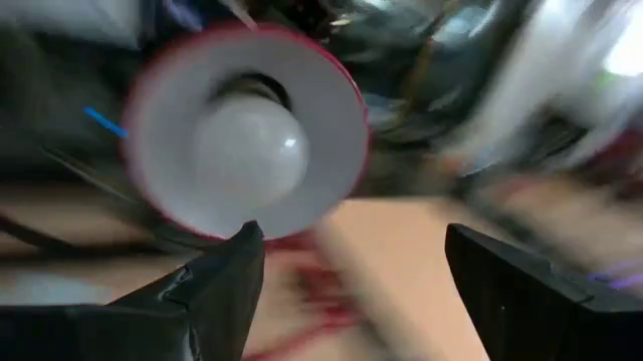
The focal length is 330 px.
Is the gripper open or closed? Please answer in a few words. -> The gripper is open.
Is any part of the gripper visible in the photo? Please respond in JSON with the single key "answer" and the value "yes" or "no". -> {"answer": "yes"}
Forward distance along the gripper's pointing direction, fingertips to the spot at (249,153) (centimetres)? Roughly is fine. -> The spot at (249,153) is 10 centimetres ahead.
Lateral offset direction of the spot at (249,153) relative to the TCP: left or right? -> Left, no doubt.
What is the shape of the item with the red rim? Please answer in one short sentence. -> The item with the red rim is round.
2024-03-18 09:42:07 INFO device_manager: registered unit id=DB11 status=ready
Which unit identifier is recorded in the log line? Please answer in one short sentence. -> The recorded unit identifier is DB11.
